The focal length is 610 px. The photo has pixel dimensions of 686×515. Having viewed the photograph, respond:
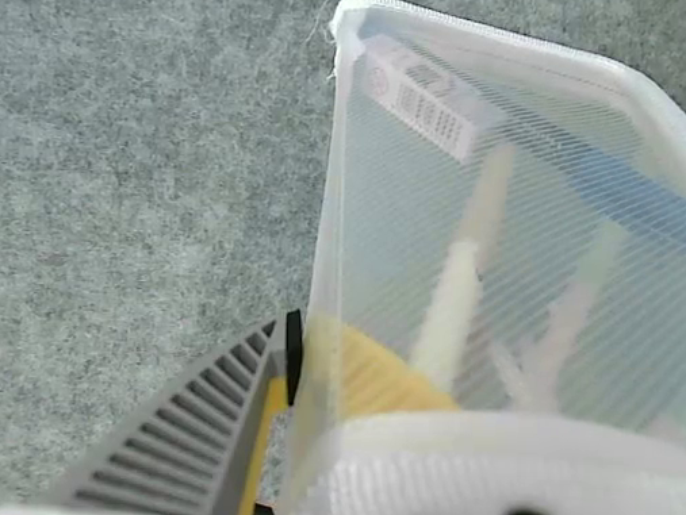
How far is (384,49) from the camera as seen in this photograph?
174 mm

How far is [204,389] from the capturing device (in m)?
0.094

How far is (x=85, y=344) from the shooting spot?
19.4cm

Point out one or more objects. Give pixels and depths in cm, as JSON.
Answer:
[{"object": "pouch", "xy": [505, 187], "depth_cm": 17.6}]

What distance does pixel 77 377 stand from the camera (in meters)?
0.194

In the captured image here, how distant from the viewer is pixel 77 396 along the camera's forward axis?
194 mm

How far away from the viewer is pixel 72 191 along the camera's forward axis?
21.6 cm

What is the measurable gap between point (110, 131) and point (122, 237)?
37 mm

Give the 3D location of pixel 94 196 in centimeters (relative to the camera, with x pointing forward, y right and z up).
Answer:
(21.8, -8.9, 2.2)

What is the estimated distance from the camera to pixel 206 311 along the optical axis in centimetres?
21.4

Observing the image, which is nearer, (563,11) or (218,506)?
(218,506)

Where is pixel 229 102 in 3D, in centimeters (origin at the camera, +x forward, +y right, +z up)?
(21.1, -4.0, 5.4)

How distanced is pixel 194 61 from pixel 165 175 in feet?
0.136

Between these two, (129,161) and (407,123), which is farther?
(129,161)

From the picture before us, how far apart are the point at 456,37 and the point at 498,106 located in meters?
0.024

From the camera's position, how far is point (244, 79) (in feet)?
0.683

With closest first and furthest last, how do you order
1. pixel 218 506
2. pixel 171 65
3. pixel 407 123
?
pixel 218 506
pixel 407 123
pixel 171 65

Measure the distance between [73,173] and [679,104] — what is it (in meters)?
0.215
